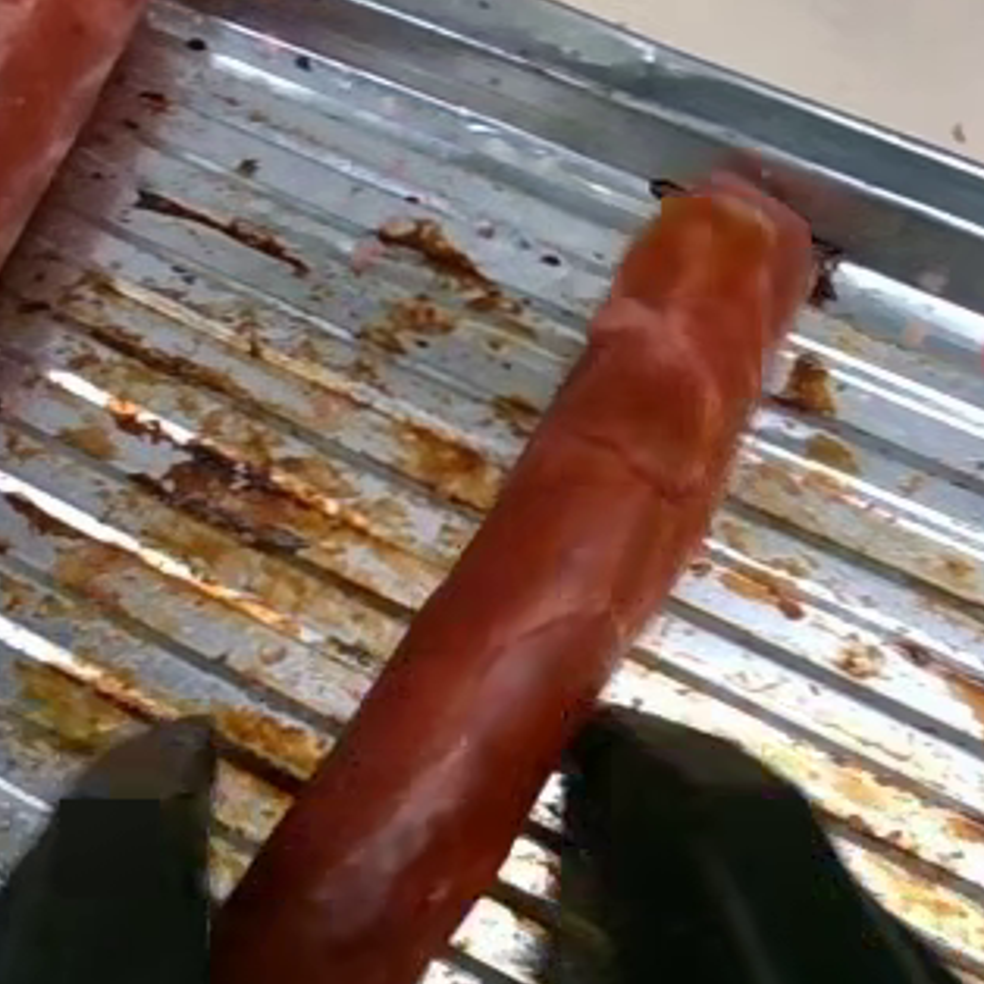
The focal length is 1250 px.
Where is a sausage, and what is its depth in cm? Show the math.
Location: (537, 618)
Edges: (453, 574), (613, 672)
Size in pixels = sqrt((613 - 453)**2 + (672 - 574)**2) = 188 px
True size ~ 1.6 cm
Distance from the camera = focal length * true size / size in pixels = 1250 * 1.6 / 188 = 10.6 cm
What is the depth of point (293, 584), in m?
0.114
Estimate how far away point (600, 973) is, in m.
0.099
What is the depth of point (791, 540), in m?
0.117
